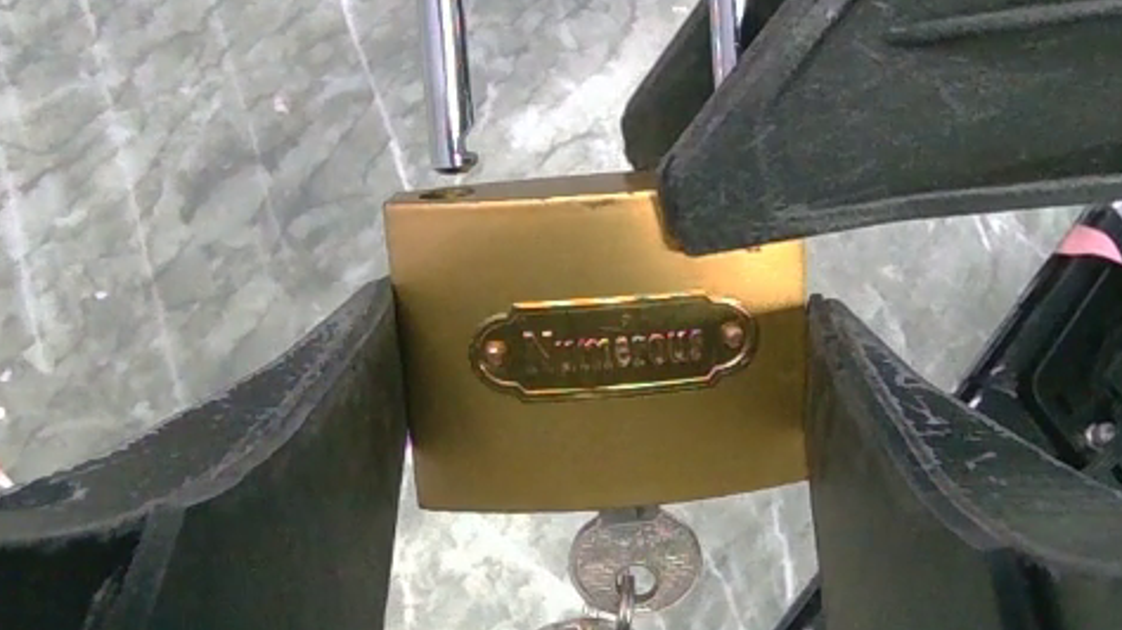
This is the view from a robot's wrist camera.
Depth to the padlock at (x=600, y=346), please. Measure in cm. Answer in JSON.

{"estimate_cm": 13.7}

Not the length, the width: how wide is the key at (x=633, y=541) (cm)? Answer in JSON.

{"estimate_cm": 1.9}

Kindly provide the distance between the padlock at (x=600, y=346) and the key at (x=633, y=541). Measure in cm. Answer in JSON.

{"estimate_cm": 3.4}

